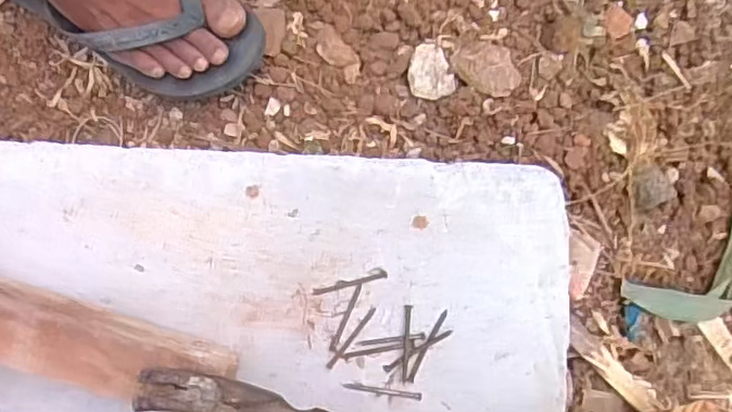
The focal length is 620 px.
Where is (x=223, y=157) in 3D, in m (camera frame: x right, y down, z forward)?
(-0.103, -0.035, 0.437)

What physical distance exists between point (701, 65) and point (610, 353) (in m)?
0.26

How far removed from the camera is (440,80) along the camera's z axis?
1.794ft

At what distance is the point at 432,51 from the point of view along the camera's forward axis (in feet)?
1.79

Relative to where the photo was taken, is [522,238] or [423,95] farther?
[423,95]

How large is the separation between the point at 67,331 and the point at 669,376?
1.562 feet

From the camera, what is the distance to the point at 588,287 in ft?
1.79

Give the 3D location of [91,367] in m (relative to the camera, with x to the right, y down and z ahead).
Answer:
(-0.165, 0.097, 0.360)

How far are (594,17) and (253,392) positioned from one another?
1.459 feet

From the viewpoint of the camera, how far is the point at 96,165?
42.7cm

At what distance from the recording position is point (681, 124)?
56.8cm

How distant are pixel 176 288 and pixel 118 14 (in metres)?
0.22

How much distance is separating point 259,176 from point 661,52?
378 mm

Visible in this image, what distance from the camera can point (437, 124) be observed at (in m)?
0.56

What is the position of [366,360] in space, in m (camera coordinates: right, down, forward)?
(-0.001, 0.108, 0.434)

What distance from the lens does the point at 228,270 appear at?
43.1 centimetres

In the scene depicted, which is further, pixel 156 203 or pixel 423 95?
pixel 423 95

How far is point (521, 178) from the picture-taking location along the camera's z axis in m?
0.45

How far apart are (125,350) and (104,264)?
8.1cm

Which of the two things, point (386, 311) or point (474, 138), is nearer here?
point (386, 311)

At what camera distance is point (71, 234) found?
1.384 feet
